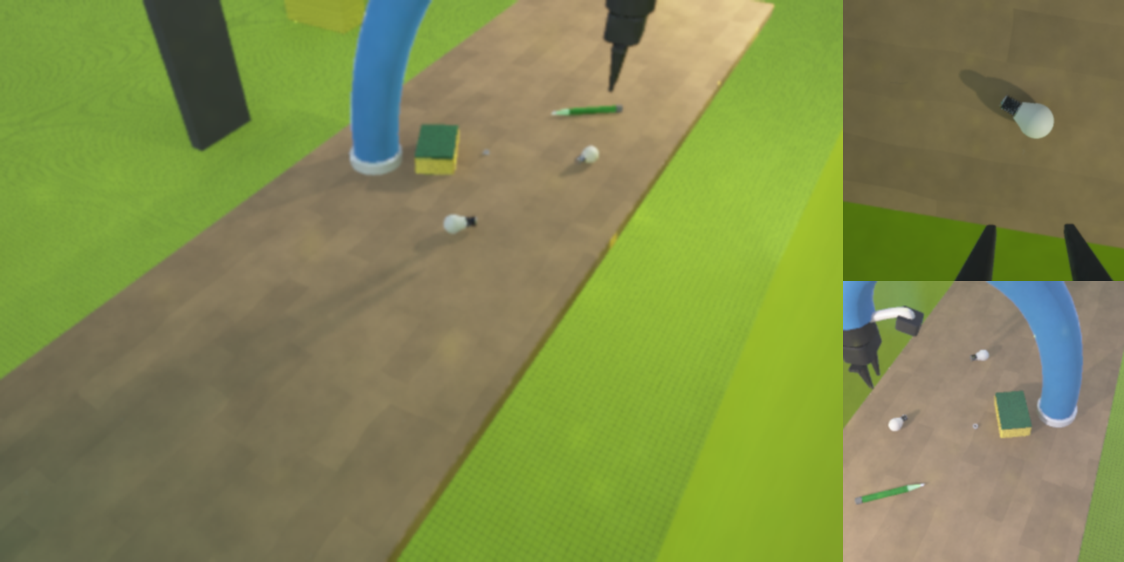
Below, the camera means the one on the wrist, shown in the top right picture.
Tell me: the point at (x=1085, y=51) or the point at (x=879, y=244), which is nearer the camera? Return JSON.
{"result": "point at (x=1085, y=51)"}
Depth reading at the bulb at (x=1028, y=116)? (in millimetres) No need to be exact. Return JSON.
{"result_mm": 263}
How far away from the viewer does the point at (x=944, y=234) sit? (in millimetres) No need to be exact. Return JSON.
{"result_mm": 724}
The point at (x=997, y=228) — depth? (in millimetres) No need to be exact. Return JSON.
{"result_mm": 769}
